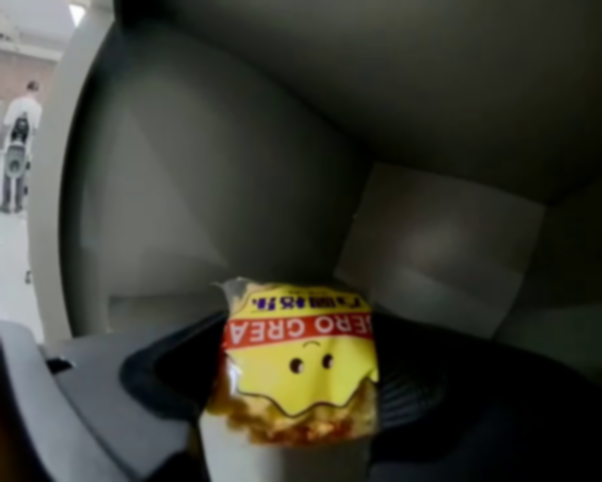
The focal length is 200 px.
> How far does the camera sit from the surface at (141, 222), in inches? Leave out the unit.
5.3
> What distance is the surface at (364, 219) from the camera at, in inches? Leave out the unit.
14.0
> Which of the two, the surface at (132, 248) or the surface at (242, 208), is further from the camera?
surface at (242, 208)
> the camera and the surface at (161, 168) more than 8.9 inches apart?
no
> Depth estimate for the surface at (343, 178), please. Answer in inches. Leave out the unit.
11.6
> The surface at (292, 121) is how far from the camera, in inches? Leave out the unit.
7.5
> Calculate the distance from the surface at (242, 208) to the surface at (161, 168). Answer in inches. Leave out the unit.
3.4
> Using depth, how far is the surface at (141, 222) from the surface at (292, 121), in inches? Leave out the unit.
7.0
